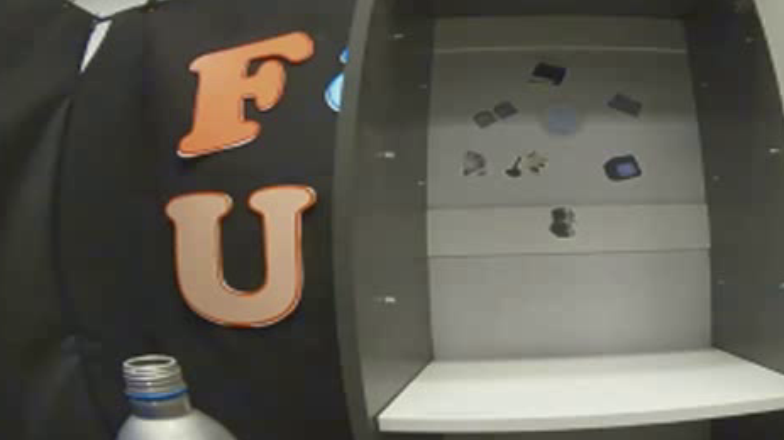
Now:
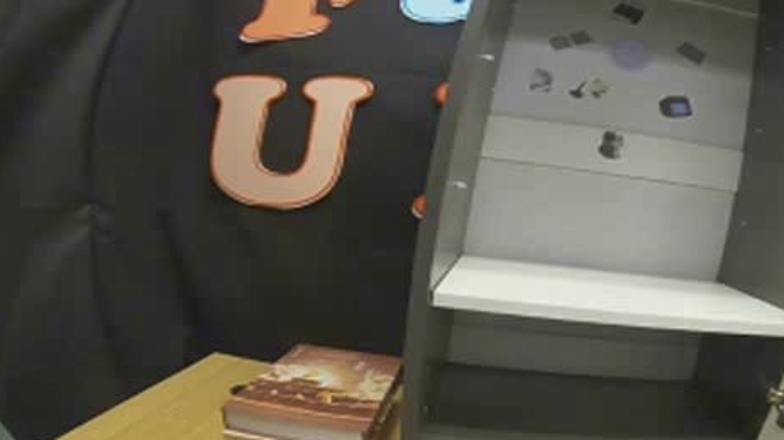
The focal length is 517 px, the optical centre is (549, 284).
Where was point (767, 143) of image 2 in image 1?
[728, 186]
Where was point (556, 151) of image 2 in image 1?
[505, 237]
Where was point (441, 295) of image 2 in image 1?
[389, 419]
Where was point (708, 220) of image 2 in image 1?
[686, 285]
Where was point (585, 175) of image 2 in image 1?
[541, 258]
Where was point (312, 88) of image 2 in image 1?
[257, 201]
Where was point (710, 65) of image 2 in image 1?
[648, 115]
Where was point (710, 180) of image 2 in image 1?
[678, 241]
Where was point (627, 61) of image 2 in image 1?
[559, 127]
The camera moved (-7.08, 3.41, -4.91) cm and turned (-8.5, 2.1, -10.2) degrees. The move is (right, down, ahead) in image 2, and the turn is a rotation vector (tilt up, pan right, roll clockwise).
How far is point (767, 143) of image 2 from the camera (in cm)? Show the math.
Same point in image 1: (728, 186)
Lens distortion: too large to triangulate
Estimated depth ≈ 63.2 cm
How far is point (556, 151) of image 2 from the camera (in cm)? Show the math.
Same point in image 1: (505, 237)
Lens distortion: too large to triangulate
Estimated depth ≈ 72.6 cm
